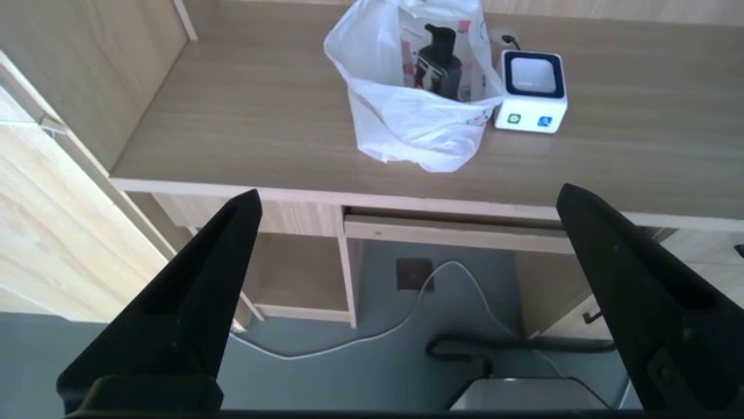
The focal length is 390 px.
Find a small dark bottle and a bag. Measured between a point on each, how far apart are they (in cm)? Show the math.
Small dark bottle: pixel (437, 65), depth ≈ 50.7 cm
Bag: pixel (416, 127), depth ≈ 47.9 cm
Offset across the image ≈ 9.3 cm
Depth offset = 50.7 − 47.9 = 2.8 cm
Total distance = √(offset across the image² + depth offset²) = √(9.3² + 2.8²) = 9.7 cm
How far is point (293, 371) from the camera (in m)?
1.040
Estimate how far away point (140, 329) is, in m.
0.077
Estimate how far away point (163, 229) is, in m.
0.654
